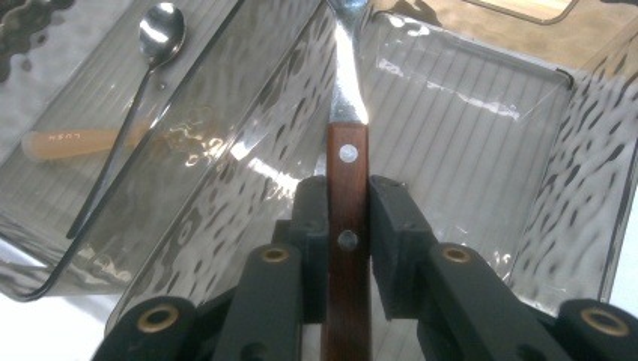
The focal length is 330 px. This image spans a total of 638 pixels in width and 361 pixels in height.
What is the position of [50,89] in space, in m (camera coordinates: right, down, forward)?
(-0.199, -0.068, 0.241)

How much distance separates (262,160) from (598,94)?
194 millimetres

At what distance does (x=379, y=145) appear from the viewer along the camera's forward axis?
0.712ft

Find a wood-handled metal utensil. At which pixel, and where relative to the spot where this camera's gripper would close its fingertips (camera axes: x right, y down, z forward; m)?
(346, 160), offset (-0.001, -0.012, -0.023)

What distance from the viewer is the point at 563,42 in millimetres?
214

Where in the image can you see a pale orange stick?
(66, 143)

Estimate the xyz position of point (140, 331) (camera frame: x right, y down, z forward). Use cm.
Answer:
(-2.9, 2.4, 5.2)

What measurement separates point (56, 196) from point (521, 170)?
1.007ft

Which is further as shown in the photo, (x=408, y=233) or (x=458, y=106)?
(x=458, y=106)

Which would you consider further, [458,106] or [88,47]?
[88,47]

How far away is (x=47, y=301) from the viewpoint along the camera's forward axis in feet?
0.654

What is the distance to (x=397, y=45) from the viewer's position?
240 mm

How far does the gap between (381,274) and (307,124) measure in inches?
6.04

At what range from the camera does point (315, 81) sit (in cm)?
19.9

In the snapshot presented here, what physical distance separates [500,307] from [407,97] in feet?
0.637

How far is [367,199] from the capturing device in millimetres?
87

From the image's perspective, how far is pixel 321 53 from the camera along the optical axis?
0.618ft

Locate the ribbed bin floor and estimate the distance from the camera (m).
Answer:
[468, 127], 0.217 m

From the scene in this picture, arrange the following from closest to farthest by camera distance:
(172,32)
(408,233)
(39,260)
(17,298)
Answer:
(408,233)
(17,298)
(39,260)
(172,32)

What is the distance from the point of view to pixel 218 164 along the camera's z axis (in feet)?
0.459
